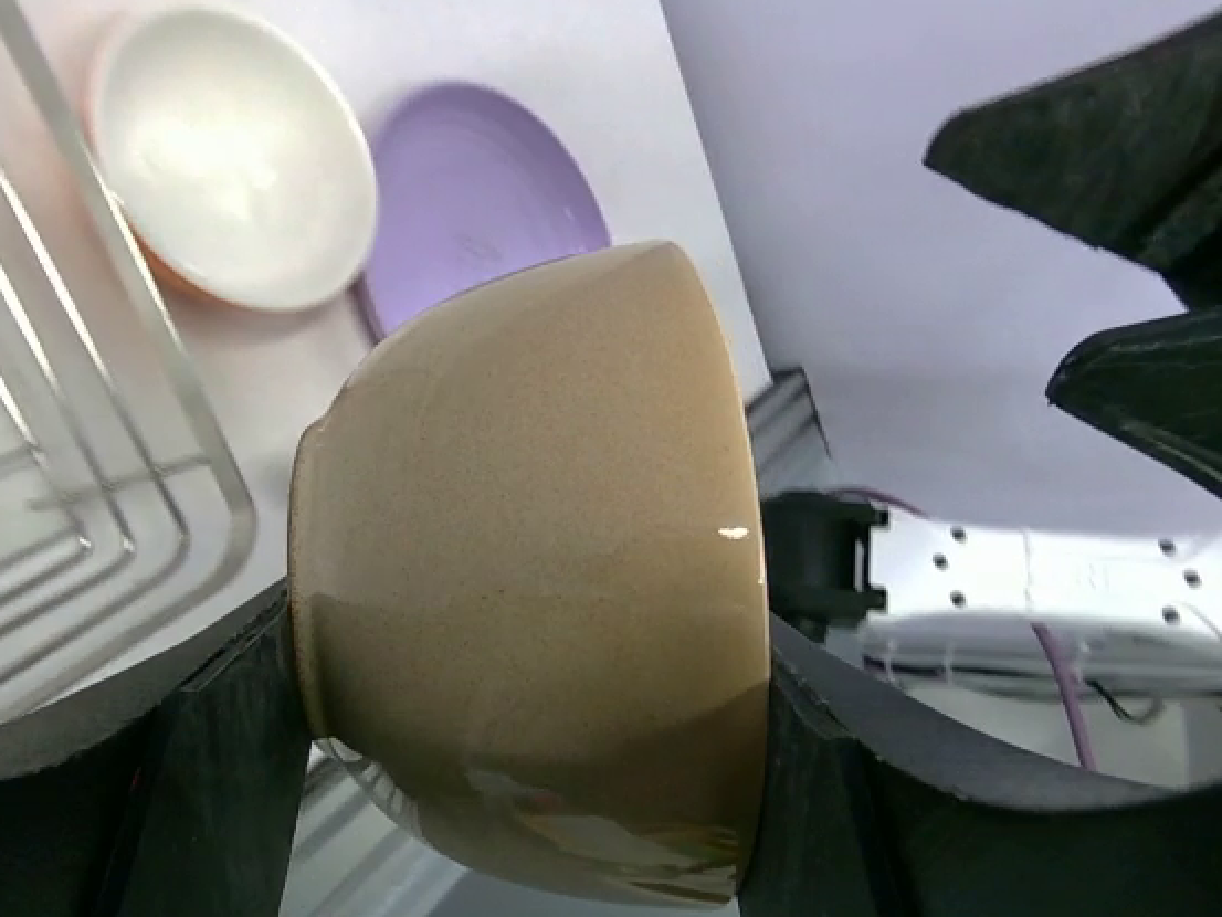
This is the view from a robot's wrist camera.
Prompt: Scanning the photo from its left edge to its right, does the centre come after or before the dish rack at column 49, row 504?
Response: After.

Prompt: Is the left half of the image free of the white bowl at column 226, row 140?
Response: No.

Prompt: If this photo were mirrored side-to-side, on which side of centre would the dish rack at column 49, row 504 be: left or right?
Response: Right.

